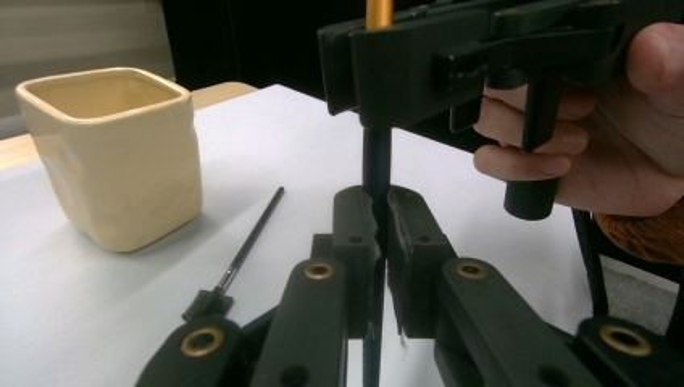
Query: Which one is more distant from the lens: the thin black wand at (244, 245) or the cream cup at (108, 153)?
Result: The thin black wand is deeper.
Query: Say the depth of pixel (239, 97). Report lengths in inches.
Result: About 21.0 in from the camera.
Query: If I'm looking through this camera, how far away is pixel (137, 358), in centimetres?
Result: It's roughly 20.0 cm from the lens.
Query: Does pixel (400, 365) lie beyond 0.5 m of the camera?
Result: no
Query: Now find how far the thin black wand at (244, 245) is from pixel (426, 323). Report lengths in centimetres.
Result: Around 23.6 cm, point to point.
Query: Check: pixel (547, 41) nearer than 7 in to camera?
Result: yes
